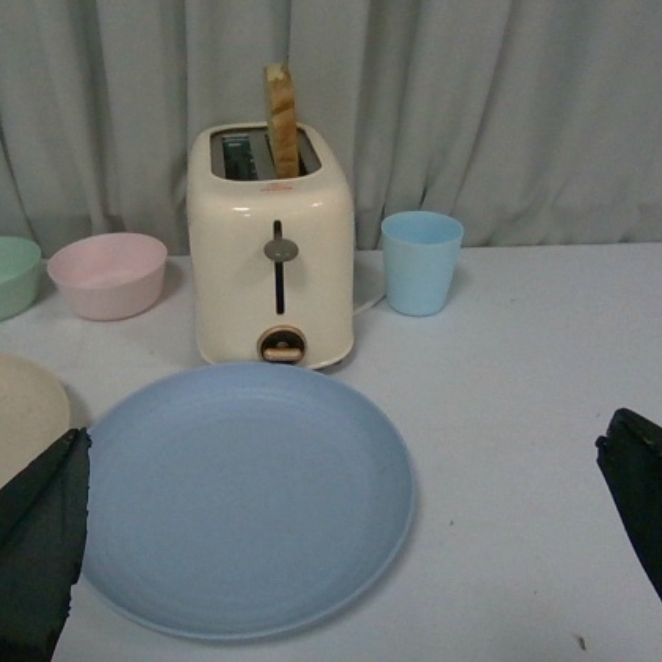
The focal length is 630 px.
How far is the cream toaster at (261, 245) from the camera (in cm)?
49.6
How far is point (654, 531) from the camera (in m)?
0.088
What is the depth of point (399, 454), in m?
0.427
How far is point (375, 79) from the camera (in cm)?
62.0
